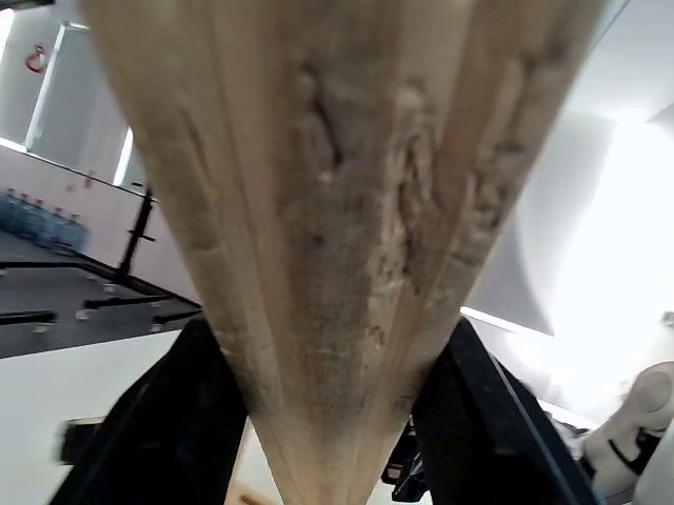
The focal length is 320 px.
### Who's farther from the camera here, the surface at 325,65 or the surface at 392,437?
the surface at 392,437

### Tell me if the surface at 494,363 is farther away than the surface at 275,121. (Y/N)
Y

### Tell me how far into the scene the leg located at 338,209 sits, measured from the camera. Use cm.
4.3 centimeters

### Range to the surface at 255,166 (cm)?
4.1 centimeters

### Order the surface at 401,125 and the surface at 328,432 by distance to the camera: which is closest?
the surface at 401,125

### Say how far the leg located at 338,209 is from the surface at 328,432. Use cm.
5.4 centimeters

